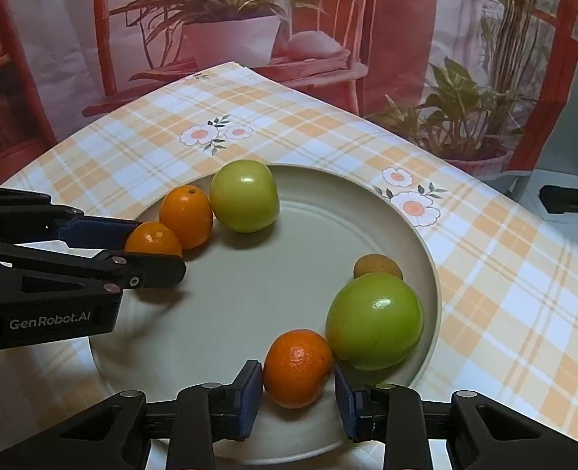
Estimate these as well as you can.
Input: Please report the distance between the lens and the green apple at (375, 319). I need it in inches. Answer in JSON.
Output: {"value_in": 6.3}
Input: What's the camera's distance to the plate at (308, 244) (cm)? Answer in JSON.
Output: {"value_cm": 24.0}
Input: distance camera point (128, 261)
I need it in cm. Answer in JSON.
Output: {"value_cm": 16.8}
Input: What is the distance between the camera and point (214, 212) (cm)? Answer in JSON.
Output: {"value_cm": 23.2}
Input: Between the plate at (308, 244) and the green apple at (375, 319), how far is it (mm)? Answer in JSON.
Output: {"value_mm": 90}
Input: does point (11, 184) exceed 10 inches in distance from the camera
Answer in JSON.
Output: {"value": true}
